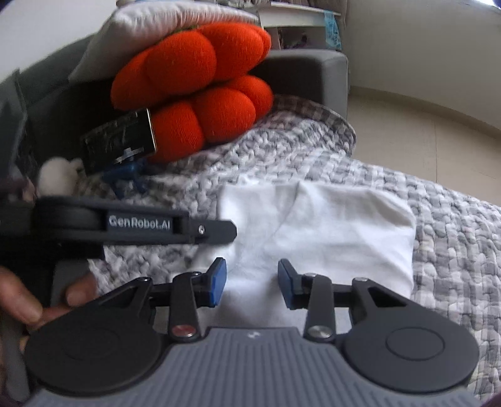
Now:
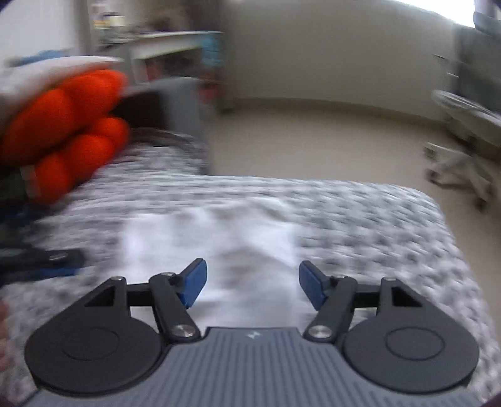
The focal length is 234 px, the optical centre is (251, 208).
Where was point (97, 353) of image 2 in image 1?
on the gripper
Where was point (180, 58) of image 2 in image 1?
[297, 33]
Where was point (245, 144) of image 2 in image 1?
[363, 134]
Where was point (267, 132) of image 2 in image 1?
[385, 127]
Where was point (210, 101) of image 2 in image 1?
hidden
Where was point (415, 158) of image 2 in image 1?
out of view
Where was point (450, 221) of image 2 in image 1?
out of view
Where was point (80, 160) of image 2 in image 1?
[218, 116]
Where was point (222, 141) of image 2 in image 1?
hidden
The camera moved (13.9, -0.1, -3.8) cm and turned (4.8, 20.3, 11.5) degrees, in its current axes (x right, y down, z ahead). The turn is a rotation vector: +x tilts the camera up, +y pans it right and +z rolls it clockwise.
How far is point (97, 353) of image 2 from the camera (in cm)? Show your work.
Same point in image 1: it moves with the camera, so can't triangulate
Estimated depth ≈ 4.0 cm
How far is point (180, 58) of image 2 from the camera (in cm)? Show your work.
Same point in image 1: (297, 33)
Lens distortion: too large to triangulate
Estimated depth ≈ 143.6 cm
